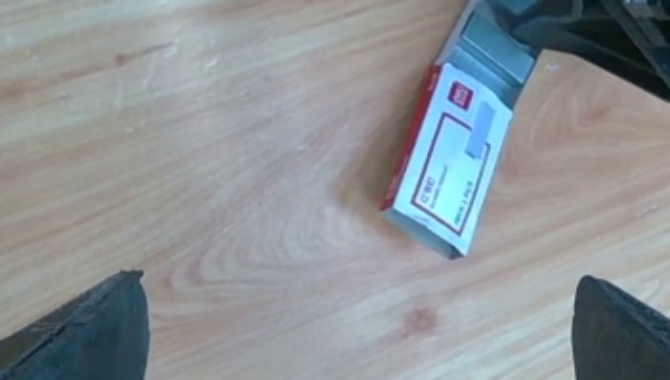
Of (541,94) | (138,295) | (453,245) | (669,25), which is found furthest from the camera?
(541,94)

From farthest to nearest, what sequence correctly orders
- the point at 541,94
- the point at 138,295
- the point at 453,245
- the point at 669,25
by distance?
the point at 541,94 → the point at 453,245 → the point at 669,25 → the point at 138,295

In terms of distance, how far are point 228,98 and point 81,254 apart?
0.252 feet

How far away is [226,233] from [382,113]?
0.260ft

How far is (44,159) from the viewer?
0.284 meters

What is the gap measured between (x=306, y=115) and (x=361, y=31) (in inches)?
1.61

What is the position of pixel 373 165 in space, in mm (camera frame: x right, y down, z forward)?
(16, -10, 333)

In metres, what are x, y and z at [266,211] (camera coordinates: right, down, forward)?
(-0.026, 0.008, 0.316)

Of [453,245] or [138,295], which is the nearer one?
[138,295]

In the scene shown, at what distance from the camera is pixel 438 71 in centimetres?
32.7

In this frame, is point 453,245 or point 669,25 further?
point 453,245

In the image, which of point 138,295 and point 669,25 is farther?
point 669,25

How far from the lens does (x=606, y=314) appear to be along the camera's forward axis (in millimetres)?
128

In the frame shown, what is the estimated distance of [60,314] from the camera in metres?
0.120

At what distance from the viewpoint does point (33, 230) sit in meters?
0.284

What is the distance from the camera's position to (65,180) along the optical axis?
0.287 m

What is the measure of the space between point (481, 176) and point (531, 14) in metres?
0.067

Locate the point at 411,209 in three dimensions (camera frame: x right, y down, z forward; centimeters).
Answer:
(2.9, 0.7, 30.8)

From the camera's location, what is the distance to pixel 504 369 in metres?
0.364

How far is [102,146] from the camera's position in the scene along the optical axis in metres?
0.291

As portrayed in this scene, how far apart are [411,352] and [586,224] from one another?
10.5cm

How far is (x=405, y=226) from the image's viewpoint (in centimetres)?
31.5

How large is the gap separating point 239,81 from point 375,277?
0.096 meters
